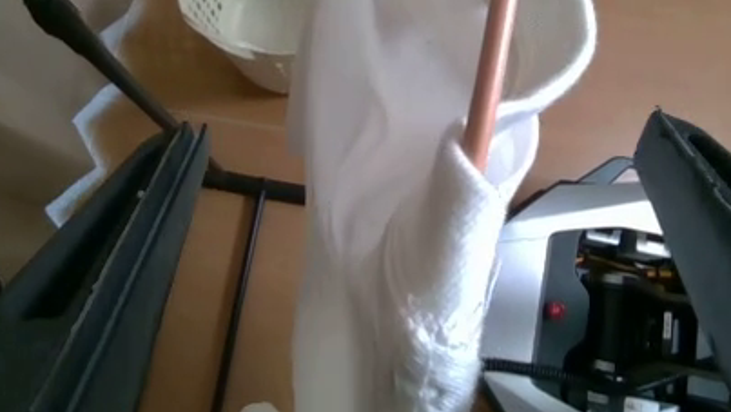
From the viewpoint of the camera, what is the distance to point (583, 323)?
1043 millimetres

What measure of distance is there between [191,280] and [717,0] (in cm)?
135.0

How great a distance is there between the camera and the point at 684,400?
1093 mm

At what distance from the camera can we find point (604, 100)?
4.240 ft

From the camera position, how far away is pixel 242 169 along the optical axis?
1.274 m

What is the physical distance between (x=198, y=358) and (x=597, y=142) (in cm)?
96.2

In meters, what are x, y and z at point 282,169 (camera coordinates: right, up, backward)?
(-0.180, 0.080, -1.272)

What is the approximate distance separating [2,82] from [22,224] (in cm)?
28.8

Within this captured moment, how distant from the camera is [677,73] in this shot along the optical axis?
4.263 ft

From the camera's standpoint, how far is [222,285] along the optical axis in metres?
1.230

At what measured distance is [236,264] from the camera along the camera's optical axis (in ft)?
4.062

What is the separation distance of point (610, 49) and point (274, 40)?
76.7 centimetres

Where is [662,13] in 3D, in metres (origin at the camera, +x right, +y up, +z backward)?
(0.695, 0.449, -1.318)

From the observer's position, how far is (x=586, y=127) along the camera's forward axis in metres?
1.284

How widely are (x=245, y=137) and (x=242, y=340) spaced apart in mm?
429

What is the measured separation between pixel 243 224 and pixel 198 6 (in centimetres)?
44.9

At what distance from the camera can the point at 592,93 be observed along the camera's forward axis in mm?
1294

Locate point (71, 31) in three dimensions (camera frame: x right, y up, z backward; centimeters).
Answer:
(-25.3, 15.0, -49.8)
